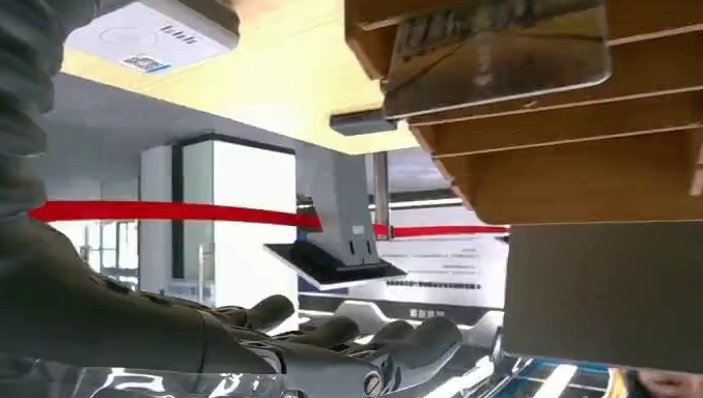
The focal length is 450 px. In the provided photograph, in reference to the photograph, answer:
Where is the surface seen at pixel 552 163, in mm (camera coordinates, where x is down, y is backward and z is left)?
(-19, -244, -108)

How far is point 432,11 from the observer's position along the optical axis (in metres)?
0.15

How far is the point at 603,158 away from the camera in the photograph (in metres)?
0.23

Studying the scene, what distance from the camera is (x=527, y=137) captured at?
7.94 inches

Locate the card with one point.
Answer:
(499, 44)

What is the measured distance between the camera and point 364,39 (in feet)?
0.54

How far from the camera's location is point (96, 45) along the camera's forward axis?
0.28 metres

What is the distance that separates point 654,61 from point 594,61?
0.07m

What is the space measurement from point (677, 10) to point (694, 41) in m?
0.02

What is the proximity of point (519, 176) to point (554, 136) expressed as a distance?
5.7 centimetres

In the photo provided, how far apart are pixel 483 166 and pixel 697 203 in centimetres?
10.2

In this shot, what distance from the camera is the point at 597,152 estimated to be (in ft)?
0.76

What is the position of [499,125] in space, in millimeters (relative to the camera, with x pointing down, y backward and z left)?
(-34, -211, -69)

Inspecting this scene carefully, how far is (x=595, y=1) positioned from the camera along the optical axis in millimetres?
116

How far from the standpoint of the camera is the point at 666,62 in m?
0.15
